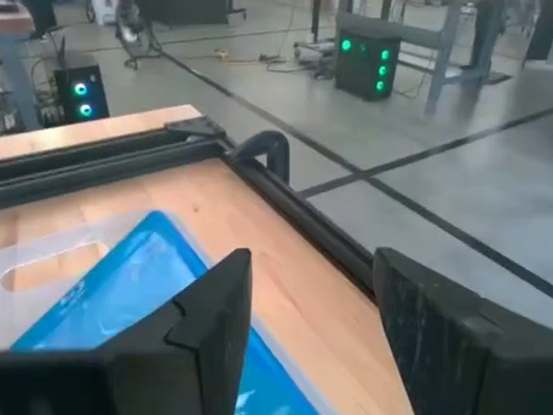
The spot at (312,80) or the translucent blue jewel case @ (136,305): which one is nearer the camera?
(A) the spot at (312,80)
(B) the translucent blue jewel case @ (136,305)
(B)
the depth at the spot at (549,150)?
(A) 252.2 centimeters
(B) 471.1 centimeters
(A)
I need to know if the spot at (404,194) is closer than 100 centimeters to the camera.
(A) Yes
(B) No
(B)
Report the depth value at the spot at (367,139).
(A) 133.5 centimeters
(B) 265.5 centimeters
(B)
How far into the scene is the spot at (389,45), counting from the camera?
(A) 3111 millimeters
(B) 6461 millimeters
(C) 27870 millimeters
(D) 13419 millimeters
(A)
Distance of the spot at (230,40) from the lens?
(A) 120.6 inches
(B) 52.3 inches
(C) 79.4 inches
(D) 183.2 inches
(D)
